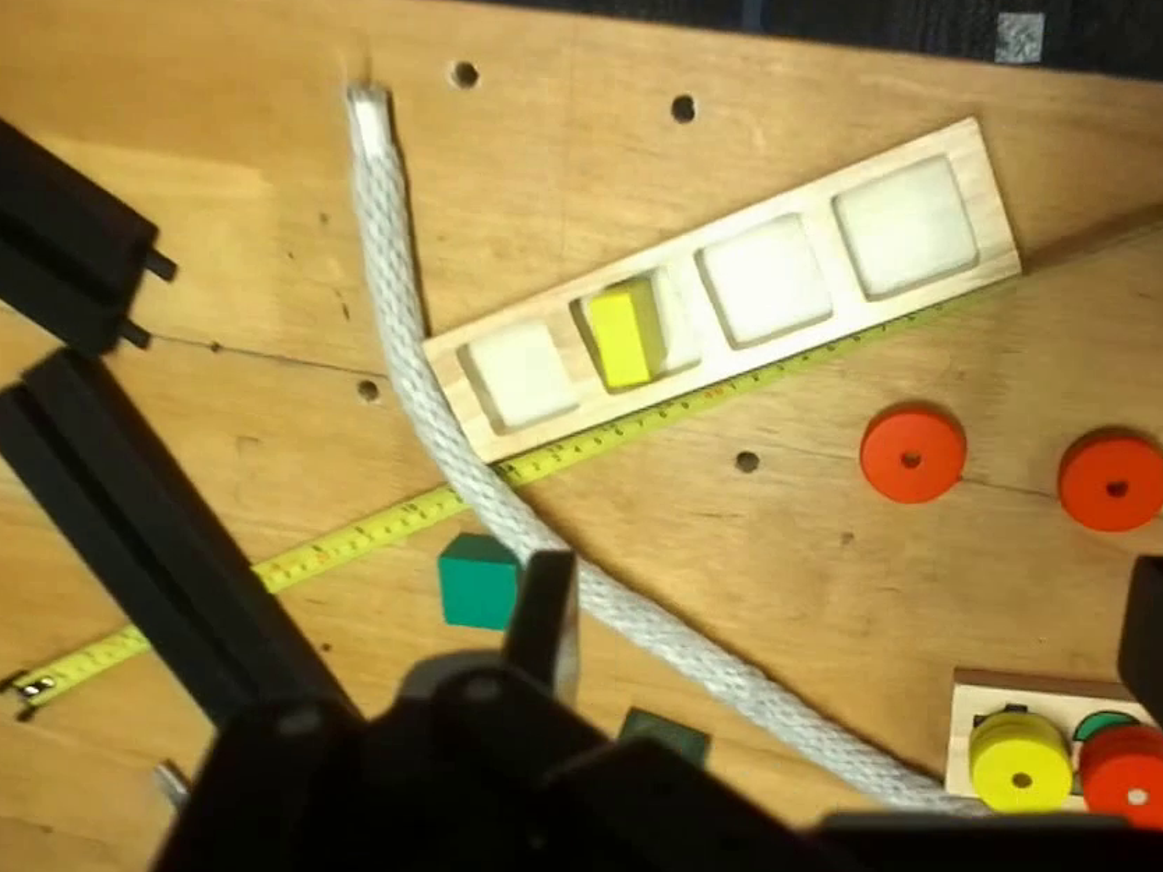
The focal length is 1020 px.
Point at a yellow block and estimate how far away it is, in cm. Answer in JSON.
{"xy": [625, 310], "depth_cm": 36.5}
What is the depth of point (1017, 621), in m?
0.393
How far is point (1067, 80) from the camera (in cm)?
31.8
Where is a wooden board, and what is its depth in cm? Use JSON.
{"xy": [861, 310], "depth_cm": 35.4}
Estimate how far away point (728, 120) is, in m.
0.346
